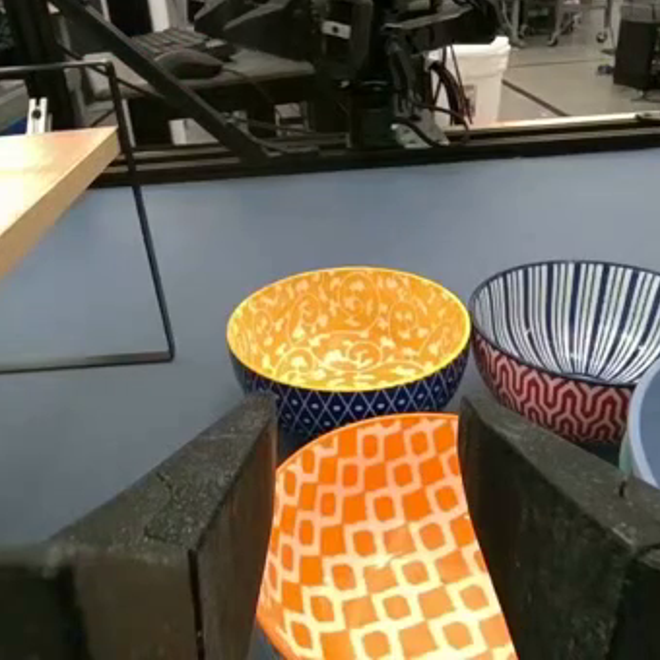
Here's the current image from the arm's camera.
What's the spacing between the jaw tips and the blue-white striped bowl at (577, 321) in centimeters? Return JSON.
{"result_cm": 28.9}
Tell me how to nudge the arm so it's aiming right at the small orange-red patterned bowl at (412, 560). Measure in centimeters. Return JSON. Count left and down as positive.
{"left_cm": -2.9, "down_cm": 11.9}
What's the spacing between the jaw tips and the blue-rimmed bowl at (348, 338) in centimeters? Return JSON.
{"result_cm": 25.9}
